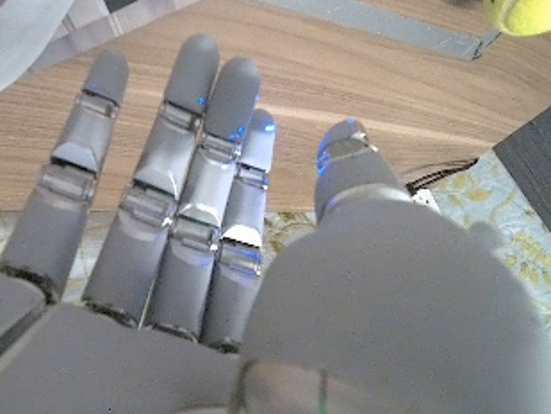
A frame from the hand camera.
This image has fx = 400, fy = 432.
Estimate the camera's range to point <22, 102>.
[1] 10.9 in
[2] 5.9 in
1
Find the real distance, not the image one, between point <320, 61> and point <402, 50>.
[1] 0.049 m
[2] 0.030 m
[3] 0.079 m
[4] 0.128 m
3
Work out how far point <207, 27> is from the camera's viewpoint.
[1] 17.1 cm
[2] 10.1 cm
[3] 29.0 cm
3
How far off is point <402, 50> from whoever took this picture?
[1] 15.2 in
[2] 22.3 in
1
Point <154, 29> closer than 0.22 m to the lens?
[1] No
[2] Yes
1
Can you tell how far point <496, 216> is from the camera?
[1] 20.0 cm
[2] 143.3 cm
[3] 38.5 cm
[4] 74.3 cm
4
